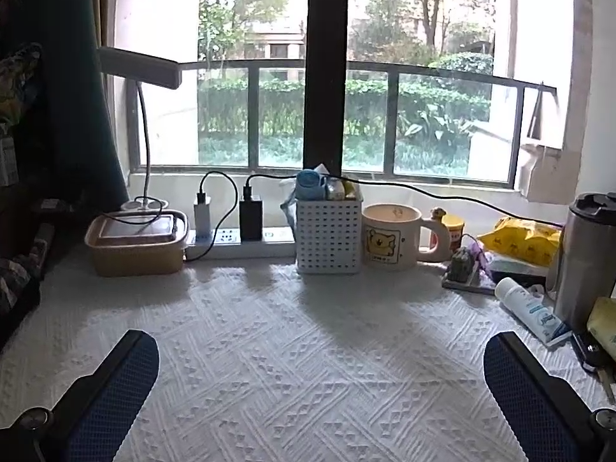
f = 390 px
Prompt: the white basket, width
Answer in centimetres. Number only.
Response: 9.5

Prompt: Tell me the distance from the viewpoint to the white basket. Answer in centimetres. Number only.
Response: 55.9

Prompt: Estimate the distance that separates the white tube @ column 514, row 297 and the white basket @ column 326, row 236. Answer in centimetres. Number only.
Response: 27.2

